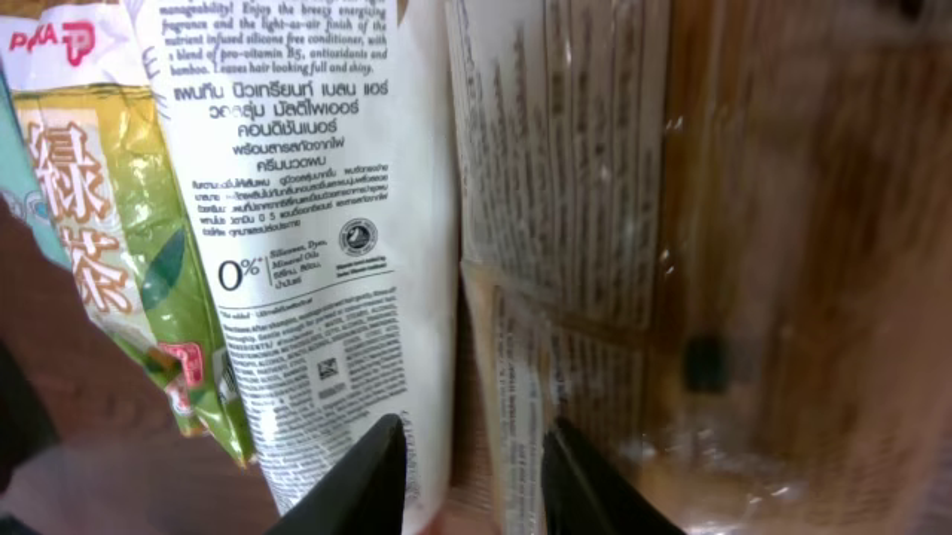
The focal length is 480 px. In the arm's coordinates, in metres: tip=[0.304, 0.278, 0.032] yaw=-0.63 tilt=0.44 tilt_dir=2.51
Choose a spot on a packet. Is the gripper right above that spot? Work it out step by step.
Packet: at (84, 104)
Where the gripper would land: (491, 410)
Gap right in the image ≈ -0.092 m
Gap up in the image ≈ 0.059 m
Image right, in the arm's axes = (cos(yaw), sin(yaw)) = (cos(-0.63), sin(-0.63)) = (0.808, -0.589)
Image up, in the arm's axes = (-sin(yaw), cos(yaw)) = (0.589, 0.808)
Move = gap right × image right + gap up × image up = -0.092 × (0.808, -0.589) + 0.059 × (0.589, 0.808) = (-0.040, 0.102) m
Target = tip + move = (0.304, 0.278) + (-0.040, 0.102) = (0.264, 0.380) m
Length of the move = √((-0.040)² + 0.102²) = 0.110 m
Lined up (within 0.02 m)? 0.110 ≥ 0.02, so no
